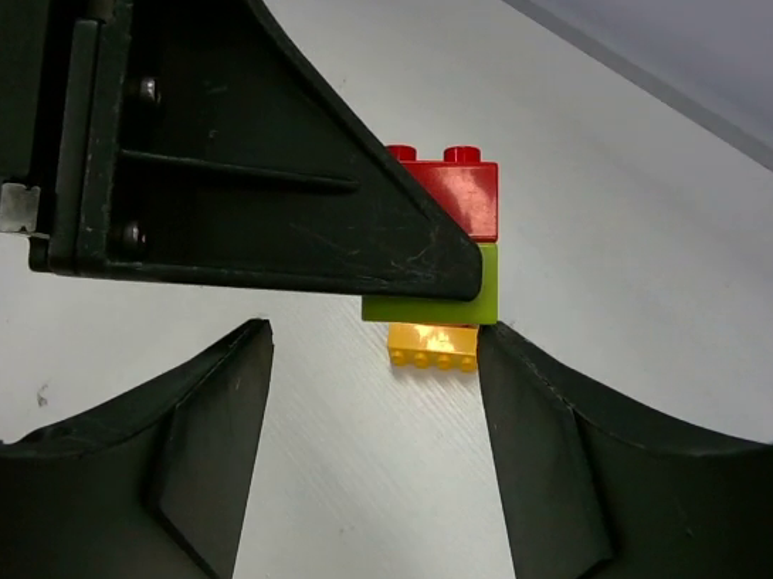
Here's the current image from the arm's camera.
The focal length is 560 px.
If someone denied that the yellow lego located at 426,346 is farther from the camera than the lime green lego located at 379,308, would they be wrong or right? Wrong.
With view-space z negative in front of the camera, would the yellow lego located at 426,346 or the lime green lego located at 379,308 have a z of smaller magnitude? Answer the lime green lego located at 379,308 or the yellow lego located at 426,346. The lime green lego.
